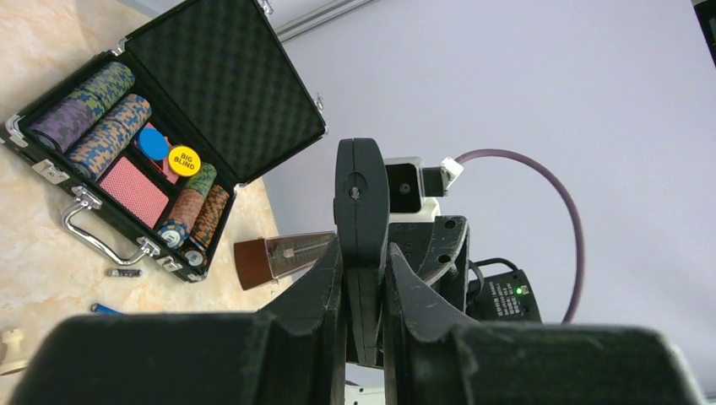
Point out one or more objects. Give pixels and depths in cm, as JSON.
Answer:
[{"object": "remote", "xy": [361, 186], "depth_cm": 9.7}]

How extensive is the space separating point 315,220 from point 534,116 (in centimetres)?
55.1

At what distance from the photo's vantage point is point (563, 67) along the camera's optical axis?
74.9cm

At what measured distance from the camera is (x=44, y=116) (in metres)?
0.40

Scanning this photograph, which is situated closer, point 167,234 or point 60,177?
point 60,177

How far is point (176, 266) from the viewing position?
0.51 m

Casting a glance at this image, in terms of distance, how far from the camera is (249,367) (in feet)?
0.11

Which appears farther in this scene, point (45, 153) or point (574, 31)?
point (574, 31)

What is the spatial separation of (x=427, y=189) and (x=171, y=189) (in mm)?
443

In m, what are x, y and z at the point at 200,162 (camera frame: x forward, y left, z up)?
(0.624, 0.281, 0.069)

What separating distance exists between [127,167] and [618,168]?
0.87 meters

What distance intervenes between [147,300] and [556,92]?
829 millimetres

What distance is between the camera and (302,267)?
68.3 centimetres

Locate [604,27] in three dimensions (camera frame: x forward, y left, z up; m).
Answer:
(0.726, -0.484, 0.353)

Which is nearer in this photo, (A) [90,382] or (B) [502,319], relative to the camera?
(A) [90,382]

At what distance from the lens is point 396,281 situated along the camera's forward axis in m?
0.10

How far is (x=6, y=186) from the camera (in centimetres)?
37.8

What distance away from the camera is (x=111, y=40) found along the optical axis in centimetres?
56.1
